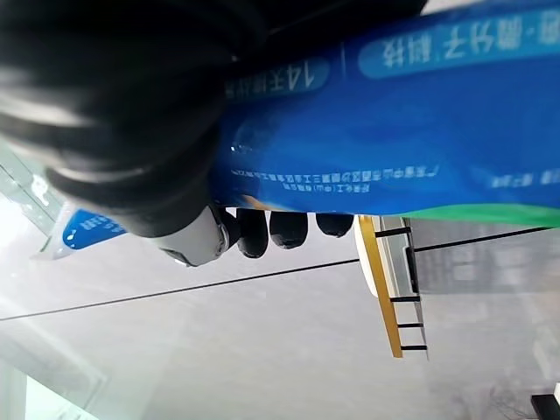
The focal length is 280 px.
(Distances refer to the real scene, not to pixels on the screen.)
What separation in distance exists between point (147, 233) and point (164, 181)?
26 mm

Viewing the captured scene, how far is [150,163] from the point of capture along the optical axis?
0.062 meters

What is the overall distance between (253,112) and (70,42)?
1.65 inches

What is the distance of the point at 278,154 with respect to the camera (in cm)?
7.7

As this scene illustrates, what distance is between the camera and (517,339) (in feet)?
1.770

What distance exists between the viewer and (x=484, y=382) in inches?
24.97

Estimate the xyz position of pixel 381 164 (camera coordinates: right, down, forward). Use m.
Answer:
(0.030, -0.015, 0.072)

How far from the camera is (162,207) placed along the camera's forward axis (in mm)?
76

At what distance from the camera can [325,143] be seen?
2.85 inches

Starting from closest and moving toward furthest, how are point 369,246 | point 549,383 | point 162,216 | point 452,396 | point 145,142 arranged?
point 145,142 → point 162,216 → point 369,246 → point 549,383 → point 452,396

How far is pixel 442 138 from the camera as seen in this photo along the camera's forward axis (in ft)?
0.212

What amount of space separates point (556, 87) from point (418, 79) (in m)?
0.024

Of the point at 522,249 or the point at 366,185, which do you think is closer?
the point at 366,185

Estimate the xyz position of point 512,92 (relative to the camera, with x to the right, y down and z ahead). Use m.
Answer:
(0.050, -0.026, 0.056)

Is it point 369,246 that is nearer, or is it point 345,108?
point 345,108

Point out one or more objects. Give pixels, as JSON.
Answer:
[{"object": "tube", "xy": [394, 141]}]

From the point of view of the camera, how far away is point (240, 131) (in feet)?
0.258

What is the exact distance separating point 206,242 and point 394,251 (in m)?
0.314
